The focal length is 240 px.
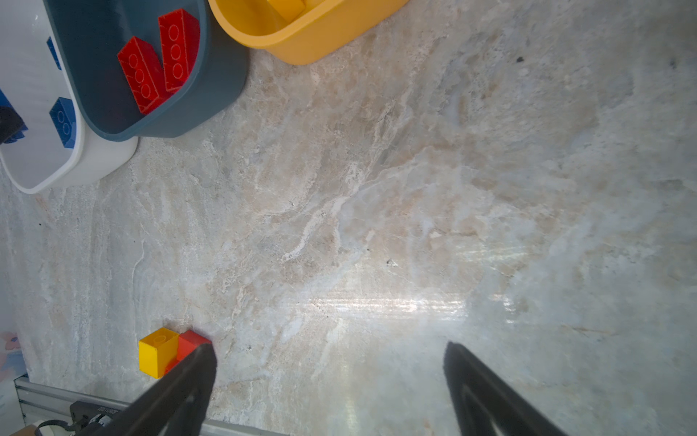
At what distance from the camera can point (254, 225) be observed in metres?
0.259

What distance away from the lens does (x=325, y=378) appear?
0.254 metres

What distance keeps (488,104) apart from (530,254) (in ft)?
0.355

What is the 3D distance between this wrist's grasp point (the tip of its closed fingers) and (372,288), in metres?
0.137

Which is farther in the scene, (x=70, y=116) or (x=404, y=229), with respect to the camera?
(x=70, y=116)

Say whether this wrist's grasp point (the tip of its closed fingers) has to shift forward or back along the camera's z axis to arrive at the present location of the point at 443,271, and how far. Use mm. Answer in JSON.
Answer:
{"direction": "forward", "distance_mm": 109}

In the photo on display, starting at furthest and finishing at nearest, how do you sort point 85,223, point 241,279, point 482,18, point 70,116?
point 85,223, point 70,116, point 241,279, point 482,18

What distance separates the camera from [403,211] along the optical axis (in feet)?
0.682

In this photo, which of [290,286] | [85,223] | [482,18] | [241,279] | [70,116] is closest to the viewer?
[482,18]

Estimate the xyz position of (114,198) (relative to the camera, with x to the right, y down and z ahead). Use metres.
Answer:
(-0.291, -0.025, 0.328)

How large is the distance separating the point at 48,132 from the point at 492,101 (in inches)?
20.19

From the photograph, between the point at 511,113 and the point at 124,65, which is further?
the point at 124,65

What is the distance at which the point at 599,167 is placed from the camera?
0.533 ft

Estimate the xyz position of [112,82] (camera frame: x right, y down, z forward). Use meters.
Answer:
(-0.226, -0.132, 0.253)

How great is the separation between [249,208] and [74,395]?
50.3cm

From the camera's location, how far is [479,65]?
177mm

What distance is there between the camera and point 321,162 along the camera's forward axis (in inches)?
8.92

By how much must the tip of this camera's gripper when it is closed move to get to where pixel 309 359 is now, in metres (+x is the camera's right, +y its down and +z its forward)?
(-0.022, 0.089, 0.163)

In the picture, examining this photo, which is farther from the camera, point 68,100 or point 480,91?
point 68,100

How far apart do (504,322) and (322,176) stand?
18.8 cm

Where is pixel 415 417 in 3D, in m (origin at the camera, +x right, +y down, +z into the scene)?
(0.079, 0.173, 0.227)

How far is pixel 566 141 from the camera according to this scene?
167 millimetres

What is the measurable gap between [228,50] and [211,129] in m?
0.087

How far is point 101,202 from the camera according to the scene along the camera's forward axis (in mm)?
338

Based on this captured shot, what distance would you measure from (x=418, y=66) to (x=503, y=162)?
0.094m

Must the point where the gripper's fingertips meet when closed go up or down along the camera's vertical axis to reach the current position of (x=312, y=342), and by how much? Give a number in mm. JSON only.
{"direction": "down", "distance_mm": 70}

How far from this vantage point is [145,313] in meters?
0.337
